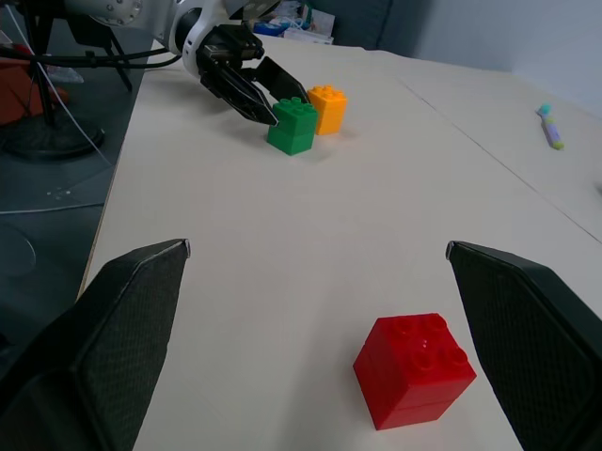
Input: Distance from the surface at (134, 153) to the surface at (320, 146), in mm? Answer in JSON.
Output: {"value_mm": 166}
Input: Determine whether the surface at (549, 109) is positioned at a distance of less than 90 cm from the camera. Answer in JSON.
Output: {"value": true}
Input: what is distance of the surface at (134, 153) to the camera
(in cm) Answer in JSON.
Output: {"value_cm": 28.8}
